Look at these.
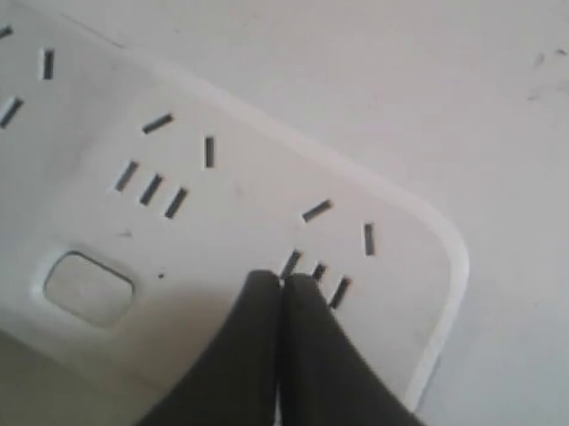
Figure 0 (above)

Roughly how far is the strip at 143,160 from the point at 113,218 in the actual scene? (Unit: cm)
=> 1.5 centimetres
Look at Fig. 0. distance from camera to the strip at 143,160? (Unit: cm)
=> 13.8 centimetres
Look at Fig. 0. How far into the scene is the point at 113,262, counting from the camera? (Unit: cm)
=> 13.3 centimetres
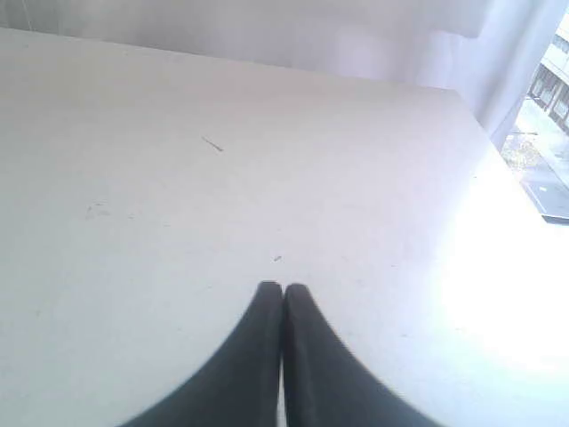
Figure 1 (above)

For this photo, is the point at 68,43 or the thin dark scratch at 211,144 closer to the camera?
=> the thin dark scratch at 211,144
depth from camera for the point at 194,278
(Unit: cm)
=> 31.5 centimetres
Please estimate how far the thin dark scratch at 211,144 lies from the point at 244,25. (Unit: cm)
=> 28.0 centimetres
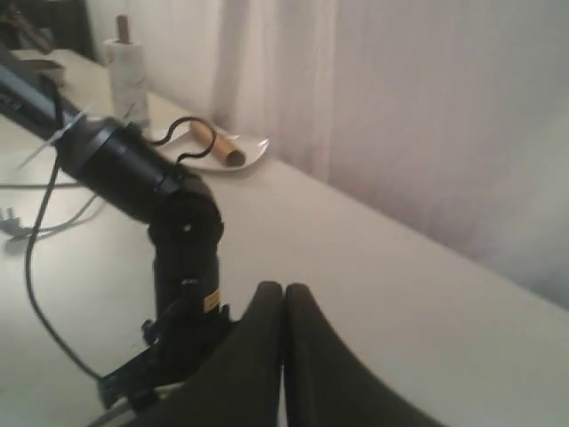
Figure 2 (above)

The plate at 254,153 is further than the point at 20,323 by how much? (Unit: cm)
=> 45.0 centimetres
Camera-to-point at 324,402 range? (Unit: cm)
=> 6.5 centimetres
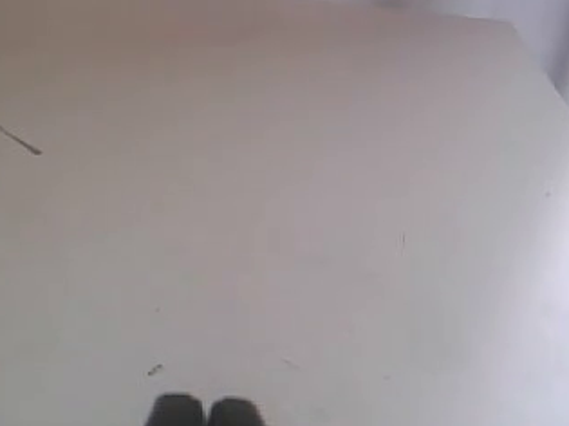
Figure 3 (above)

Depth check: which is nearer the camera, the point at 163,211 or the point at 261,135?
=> the point at 163,211
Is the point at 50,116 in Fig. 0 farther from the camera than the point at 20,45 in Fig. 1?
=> nope
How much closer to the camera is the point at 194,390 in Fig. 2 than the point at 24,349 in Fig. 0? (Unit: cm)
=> 6.9 centimetres
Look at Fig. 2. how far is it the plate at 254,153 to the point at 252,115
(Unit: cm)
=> 14.0 centimetres
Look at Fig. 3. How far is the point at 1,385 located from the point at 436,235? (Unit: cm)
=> 21.9 centimetres
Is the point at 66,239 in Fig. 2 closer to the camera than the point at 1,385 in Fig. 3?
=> nope
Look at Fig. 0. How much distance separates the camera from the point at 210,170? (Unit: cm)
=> 13.9 centimetres
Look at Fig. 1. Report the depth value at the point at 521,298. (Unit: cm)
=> 32.5 centimetres
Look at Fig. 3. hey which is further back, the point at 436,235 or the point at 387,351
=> the point at 436,235
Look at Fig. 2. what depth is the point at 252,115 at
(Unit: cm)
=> 104.0 centimetres
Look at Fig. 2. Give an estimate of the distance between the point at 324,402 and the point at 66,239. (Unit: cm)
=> 65.1 centimetres
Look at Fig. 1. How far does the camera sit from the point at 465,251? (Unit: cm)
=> 36.2 centimetres
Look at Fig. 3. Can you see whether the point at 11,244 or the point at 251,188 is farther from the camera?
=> the point at 251,188
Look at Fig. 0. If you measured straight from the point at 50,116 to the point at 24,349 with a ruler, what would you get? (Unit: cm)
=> 5.3 centimetres
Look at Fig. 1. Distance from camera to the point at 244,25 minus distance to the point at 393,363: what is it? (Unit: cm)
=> 38.9 centimetres
